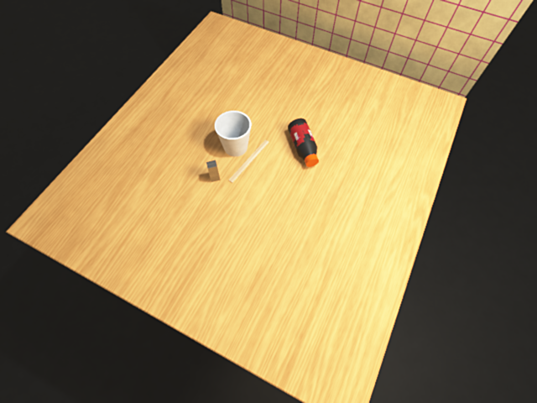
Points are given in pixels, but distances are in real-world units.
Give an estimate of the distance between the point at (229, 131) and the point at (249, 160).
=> ~8.5 cm
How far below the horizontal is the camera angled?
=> ~62 deg
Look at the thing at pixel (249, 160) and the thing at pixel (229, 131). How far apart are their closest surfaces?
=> ~1.7 cm
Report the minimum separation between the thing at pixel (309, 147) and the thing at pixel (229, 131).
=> ~9.7 cm
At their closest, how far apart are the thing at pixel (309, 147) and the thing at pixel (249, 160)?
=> ~5.3 cm
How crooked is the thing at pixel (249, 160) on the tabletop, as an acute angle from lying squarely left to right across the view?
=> ~54 deg
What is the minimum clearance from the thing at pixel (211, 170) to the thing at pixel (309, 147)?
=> ~18.5 cm
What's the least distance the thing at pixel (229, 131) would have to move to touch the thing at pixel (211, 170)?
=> ~4.7 cm
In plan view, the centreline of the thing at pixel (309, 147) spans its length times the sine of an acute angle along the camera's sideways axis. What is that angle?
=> ~17 deg
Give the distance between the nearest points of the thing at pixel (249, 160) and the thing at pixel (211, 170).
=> ~1.9 cm
